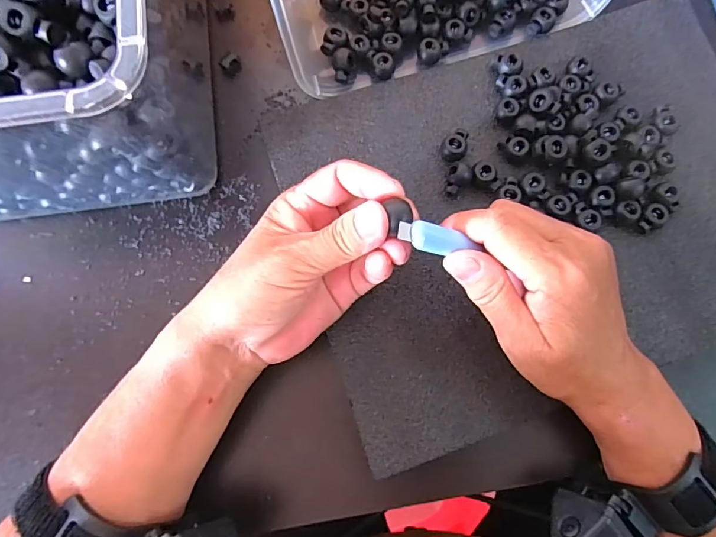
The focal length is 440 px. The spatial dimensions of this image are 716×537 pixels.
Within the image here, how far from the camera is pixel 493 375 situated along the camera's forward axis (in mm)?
272

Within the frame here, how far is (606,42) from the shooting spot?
0.315m

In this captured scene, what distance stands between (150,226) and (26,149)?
8.7 cm

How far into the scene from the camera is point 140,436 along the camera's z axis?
230 mm

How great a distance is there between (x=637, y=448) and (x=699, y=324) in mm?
112

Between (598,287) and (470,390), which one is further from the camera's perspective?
(470,390)

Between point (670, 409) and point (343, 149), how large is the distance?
0.254 meters

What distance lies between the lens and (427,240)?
7.98 inches

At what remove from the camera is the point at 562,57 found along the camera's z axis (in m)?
0.316

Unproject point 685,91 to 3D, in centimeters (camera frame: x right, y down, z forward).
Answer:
(23.9, -12.9, 30.2)

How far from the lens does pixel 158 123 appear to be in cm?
23.9

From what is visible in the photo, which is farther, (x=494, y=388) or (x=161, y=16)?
(x=494, y=388)

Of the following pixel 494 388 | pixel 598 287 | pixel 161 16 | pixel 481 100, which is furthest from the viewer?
pixel 481 100

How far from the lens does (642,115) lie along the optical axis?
298mm

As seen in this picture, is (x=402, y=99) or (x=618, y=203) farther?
(x=402, y=99)

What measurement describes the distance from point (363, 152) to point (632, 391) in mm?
220

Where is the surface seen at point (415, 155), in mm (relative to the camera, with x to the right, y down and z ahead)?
(41, -79, 308)

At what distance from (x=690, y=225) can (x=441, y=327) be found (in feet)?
0.614

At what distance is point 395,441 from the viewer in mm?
265

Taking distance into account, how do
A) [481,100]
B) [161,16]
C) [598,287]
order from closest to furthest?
[598,287] < [161,16] < [481,100]

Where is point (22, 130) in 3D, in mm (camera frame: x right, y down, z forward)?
(-162, -67, 234)

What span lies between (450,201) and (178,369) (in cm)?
19.4

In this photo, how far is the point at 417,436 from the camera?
0.265 metres
